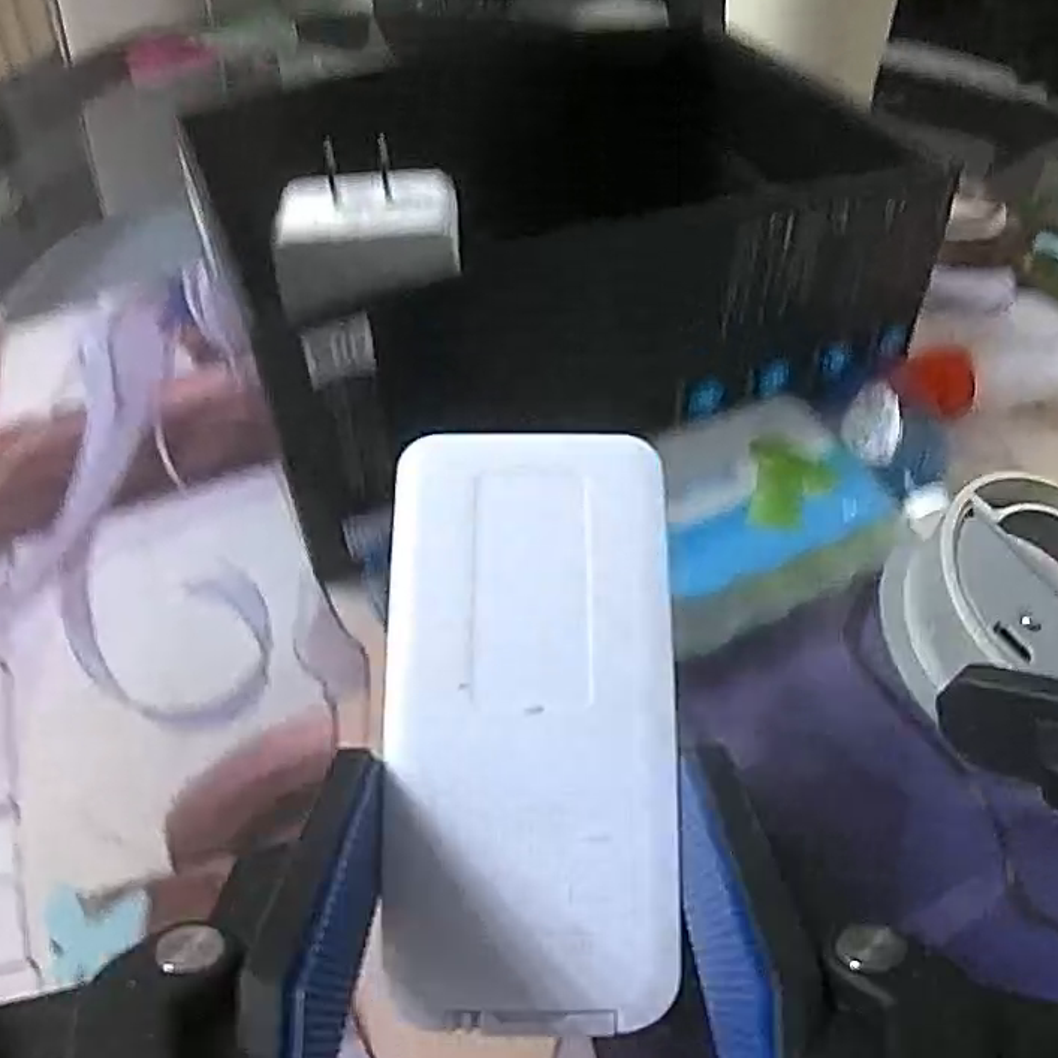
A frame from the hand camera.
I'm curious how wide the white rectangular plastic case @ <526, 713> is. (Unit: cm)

I'd say 3.9 cm.

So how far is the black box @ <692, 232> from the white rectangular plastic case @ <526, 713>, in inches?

It's about 4.2 in.

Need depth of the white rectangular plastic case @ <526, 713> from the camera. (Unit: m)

0.120 m from the camera.

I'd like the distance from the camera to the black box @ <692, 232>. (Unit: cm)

17.8 cm, roughly.

